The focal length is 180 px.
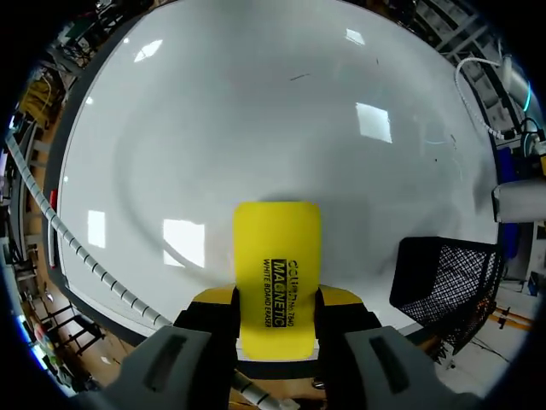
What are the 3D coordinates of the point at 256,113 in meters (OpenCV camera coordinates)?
(-0.017, -0.079, 0.134)

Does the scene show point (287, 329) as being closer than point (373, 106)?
Yes

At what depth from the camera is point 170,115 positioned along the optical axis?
128mm

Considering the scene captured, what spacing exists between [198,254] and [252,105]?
130mm

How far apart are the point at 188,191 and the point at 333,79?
0.567 feet

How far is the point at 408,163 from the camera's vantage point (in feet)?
0.471

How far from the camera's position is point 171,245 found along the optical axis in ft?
0.413

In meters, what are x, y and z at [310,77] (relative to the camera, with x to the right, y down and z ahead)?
(0.033, -0.128, 0.138)

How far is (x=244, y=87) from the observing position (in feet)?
0.438

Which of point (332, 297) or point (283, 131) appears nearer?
point (332, 297)

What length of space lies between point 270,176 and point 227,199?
0.119 feet

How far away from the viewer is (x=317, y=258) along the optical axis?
9.0 cm

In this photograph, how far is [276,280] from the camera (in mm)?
88

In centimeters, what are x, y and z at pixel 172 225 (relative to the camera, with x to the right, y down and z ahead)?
(-8.4, 1.3, 12.7)

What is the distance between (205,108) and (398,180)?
0.620 feet

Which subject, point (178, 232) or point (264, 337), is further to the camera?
point (178, 232)

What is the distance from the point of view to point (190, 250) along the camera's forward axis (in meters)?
0.127

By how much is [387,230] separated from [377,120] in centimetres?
10.6

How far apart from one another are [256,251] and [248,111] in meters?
0.113

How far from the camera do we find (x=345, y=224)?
13.7cm

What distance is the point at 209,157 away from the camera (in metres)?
0.130
